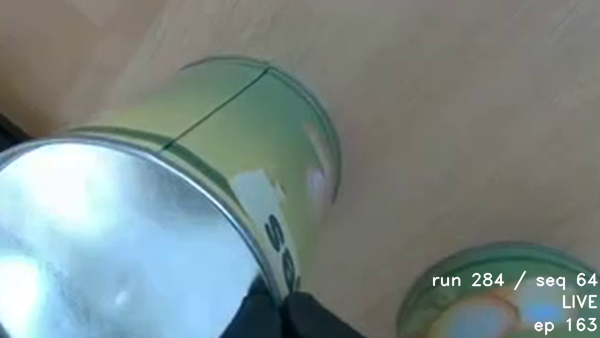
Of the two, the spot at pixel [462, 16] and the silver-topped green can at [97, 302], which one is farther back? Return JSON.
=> {"value": "spot at pixel [462, 16]"}
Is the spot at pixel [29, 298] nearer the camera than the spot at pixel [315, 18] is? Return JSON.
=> {"value": true}
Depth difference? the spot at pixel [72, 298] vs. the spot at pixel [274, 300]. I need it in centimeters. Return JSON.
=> {"value_cm": 2.9}
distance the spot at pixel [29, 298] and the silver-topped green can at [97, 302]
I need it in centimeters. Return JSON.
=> {"value_cm": 1.5}
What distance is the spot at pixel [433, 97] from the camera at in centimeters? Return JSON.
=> {"value_cm": 18.7}
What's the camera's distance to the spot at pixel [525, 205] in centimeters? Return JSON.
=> {"value_cm": 19.4}
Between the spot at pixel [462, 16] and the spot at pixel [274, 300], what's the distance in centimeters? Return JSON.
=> {"value_cm": 11.0}
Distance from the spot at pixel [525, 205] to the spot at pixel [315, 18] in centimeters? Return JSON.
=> {"value_cm": 8.3}
